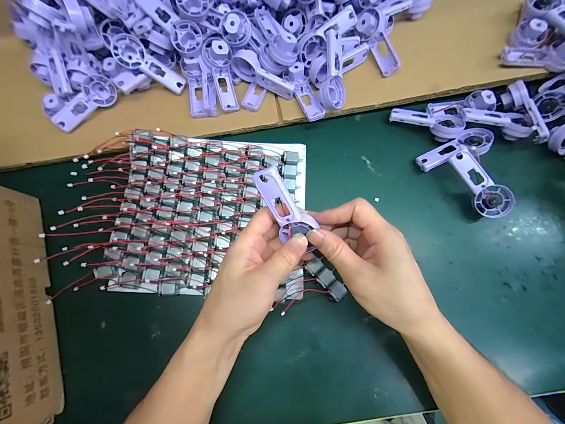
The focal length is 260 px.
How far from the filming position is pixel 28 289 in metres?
0.292

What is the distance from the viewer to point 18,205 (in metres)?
0.318

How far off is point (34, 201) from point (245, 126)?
302 millimetres

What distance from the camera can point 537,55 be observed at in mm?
351

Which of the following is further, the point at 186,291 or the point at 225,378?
the point at 186,291

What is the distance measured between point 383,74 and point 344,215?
0.832ft

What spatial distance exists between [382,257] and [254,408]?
0.745ft

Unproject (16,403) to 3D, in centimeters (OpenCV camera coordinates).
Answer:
(-25.2, 18.2, 24.3)

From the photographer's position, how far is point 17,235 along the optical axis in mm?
301

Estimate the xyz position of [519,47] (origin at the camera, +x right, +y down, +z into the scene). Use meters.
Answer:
(0.335, -0.233, 0.361)

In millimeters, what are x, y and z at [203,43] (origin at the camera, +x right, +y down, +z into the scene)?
(-105, -224, 341)

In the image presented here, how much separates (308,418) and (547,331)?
297 millimetres

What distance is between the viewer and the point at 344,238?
0.893ft

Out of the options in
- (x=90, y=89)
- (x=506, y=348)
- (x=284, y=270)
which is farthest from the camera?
(x=90, y=89)

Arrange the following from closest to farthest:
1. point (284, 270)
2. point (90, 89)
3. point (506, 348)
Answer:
1. point (284, 270)
2. point (506, 348)
3. point (90, 89)

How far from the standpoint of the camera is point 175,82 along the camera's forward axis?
36.6 cm

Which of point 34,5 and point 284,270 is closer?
point 284,270

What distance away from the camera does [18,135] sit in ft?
1.390

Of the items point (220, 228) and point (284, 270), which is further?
point (220, 228)

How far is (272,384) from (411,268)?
209 mm

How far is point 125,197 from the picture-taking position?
0.337m

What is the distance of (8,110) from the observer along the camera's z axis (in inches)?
16.97

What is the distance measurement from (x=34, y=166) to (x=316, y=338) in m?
0.453
